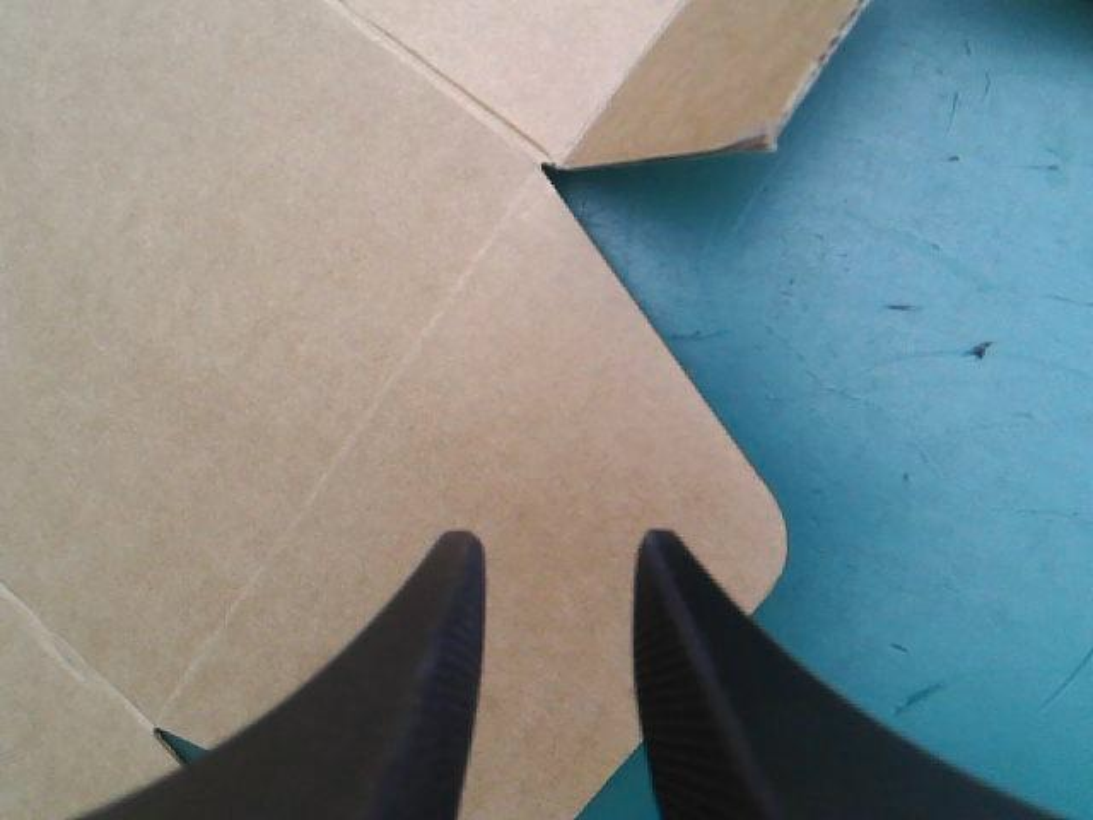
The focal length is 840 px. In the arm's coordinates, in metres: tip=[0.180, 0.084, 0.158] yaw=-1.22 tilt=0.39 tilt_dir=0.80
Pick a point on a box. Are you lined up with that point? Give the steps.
Box: pixel (258, 308)
Going straight down, the gripper lands at: (606, 505)
Offset right in the picture: about -0.088 m
Offset up in the picture: about 0.045 m
Picture right, in the arm's axes = (cos(yaw), sin(yaw)) = (cos(-1.22), sin(-1.22)) = (0.344, -0.939)
Picture up, in the arm's axes = (-sin(yaw), cos(yaw)) = (0.939, 0.344)
Move = offset right * picture right + offset up * picture up = -0.088 * (0.344, -0.939) + 0.045 * (0.939, 0.344) = (0.012, 0.098) m
Target = tip + move = (0.180, 0.084) + (0.012, 0.098) = (0.192, 0.182) m
Distance to move = sqrt(0.012^2 + 0.098^2) = 0.099 m
Lined up (within 0.02 m)? 0.099 >= 0.02, so no
